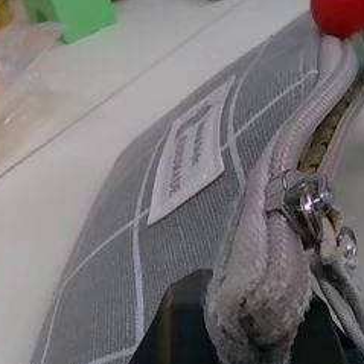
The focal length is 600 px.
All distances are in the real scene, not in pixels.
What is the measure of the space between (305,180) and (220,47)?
12.32 inches

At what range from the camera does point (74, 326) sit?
15.1cm

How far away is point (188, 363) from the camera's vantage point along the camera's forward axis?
0.063 metres

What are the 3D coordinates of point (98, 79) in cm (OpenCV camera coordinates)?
(-5.5, -6.6, 40.2)

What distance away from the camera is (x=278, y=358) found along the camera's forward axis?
64 mm

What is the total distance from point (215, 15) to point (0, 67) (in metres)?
0.164

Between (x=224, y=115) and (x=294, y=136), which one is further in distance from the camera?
(x=224, y=115)

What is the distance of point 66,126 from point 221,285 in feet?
0.954

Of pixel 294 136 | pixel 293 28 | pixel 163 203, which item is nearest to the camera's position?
pixel 294 136

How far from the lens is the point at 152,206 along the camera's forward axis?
161 millimetres

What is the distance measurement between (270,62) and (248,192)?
8.6 cm

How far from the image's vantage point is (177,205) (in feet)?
0.496

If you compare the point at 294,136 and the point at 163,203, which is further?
the point at 163,203

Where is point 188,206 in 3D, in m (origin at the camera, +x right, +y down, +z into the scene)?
(0.001, 0.006, 0.146)

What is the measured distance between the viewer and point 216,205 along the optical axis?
0.136 metres

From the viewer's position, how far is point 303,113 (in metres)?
0.118

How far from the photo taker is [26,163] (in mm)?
321

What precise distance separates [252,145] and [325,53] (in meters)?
0.031

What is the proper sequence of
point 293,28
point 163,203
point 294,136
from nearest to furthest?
point 294,136 → point 163,203 → point 293,28

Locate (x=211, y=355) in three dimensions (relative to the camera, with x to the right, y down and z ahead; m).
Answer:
(0.003, 0.019, 0.064)

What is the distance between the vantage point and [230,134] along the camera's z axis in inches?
6.09

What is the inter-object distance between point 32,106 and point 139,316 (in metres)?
0.288
